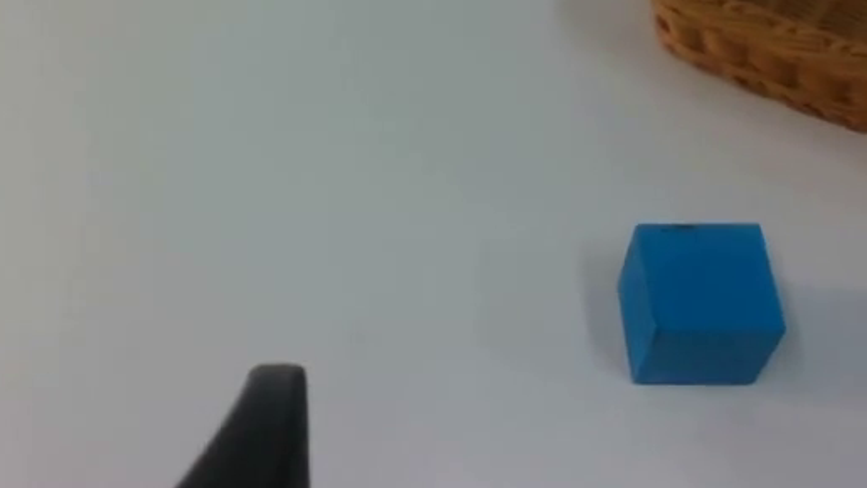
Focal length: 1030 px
How broad is the blue cube? -> about 66 mm
Roughly how far is the basket at (749, 37) from the blue cube at (699, 302) in the actual scene? -> about 138 mm
Of the blue cube and the basket, which one is farther from the camera? -> the basket
